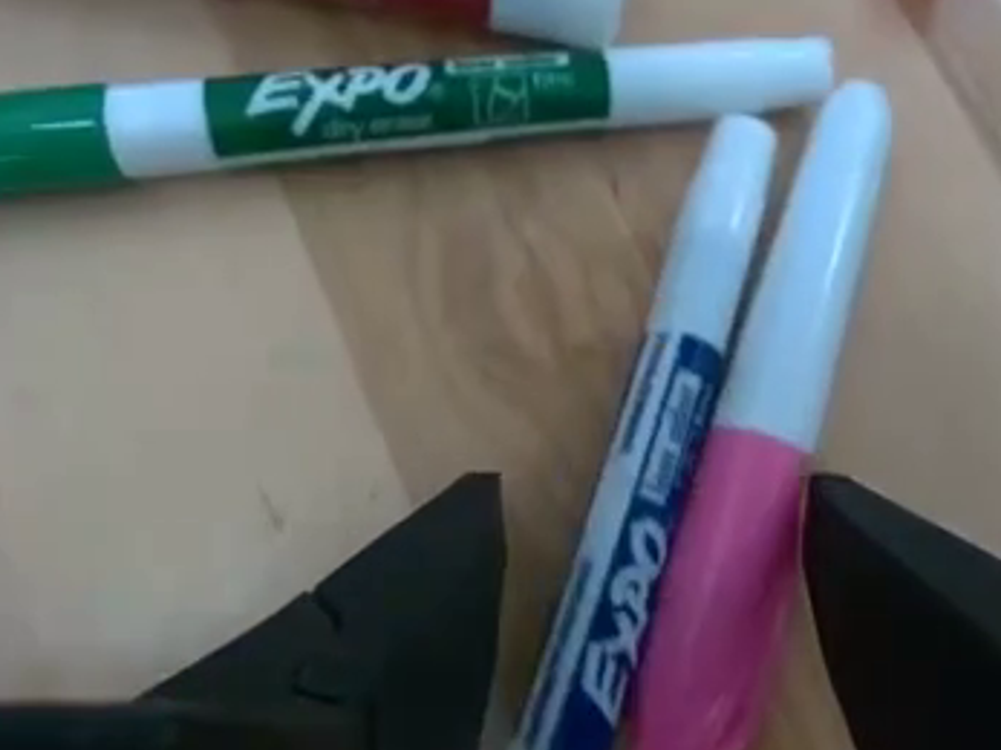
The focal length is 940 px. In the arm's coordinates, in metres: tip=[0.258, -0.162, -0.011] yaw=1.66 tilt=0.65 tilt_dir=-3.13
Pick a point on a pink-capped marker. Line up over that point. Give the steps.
Pink-capped marker: pixel (757, 549)
Going straight down, the gripper lands at: (661, 521)
Offset right in the picture: about 0.009 m
Offset up in the picture: about -0.004 m
Picture right, in the arm's axes = (cos(yaw), sin(yaw)) = (cos(1.66), sin(1.66)) = (-0.089, 0.996)
Picture up, in the arm's axes = (-sin(yaw), cos(yaw)) = (-0.996, -0.089)
Move = offset right * picture right + offset up * picture up = 0.009 * (-0.089, 0.996) + (-0.004) * (-0.996, -0.089) = (0.003, 0.009) m
Goal = tip + move = (0.258, -0.162) + (0.003, 0.009) = (0.261, -0.153) m
Distance to move = sqrt(0.003^2 + 0.009^2) = 0.009 m
Lined up before moving (within 0.02 m)? 0.009 < 0.02, so yes
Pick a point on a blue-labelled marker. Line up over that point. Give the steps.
Blue-labelled marker: pixel (638, 509)
Going straight down, the gripper lands at: (661, 521)
Offset right in the picture: about -0.004 m
Offset up in the picture: about 0.000 m
Picture right, in the arm's axes = (cos(yaw), sin(yaw)) = (cos(1.66), sin(1.66)) = (-0.089, 0.996)
Picture up, in the arm's axes = (-sin(yaw), cos(yaw)) = (-0.996, -0.089)
Move = offset right * picture right + offset up * picture up = -0.004 * (-0.089, 0.996) + 0.000 * (-0.996, -0.089) = (0.000, -0.004) m
Goal = tip + move = (0.258, -0.162) + (0.000, -0.004) = (0.258, -0.166) m
Distance to move = sqrt(0.000^2 + (-0.004)^2) = 0.004 m
Lined up before moving (within 0.02 m)? 0.004 < 0.02, so yes
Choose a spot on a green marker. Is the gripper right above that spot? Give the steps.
Green marker: pixel (223, 119)
Going straight down, the gripper lands at: (661, 521)
Offset right in the picture: about -0.051 m
Offset up in the picture: about 0.045 m
Picture right, in the arm's axes = (cos(yaw), sin(yaw)) = (cos(1.66), sin(1.66)) = (-0.089, 0.996)
Picture up, in the arm's axes = (-sin(yaw), cos(yaw)) = (-0.996, -0.089)
Move = offset right * picture right + offset up * picture up = -0.051 * (-0.089, 0.996) + 0.045 * (-0.996, -0.089) = (-0.040, -0.055) m
Goal = tip + move = (0.258, -0.162) + (-0.040, -0.055) = (0.218, -0.217) m
Distance to move = sqrt((-0.040)^2 + (-0.055)^2) = 0.068 m
Lined up (within 0.02 m)? 0.068 >= 0.02, so no
